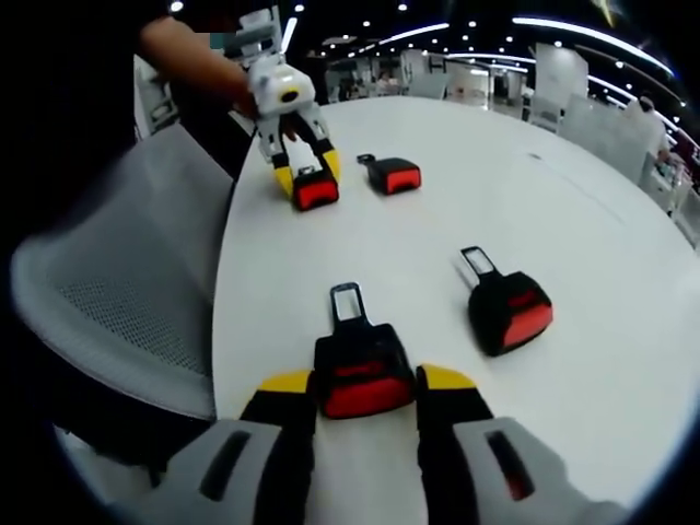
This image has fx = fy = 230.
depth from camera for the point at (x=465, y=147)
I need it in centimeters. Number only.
39
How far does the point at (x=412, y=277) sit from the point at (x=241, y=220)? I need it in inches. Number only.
9
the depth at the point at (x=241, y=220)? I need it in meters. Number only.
0.28
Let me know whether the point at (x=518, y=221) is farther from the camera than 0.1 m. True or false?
True.
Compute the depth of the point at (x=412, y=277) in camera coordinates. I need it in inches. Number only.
7
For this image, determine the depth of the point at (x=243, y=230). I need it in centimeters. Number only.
26
